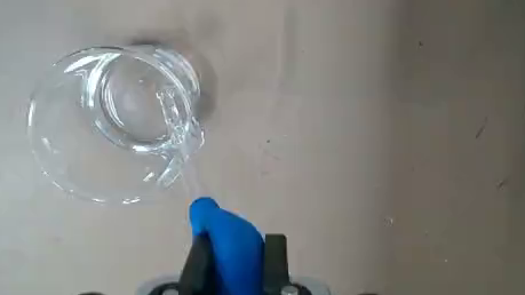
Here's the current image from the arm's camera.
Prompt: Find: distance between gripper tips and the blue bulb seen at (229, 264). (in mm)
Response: That's about 19 mm.

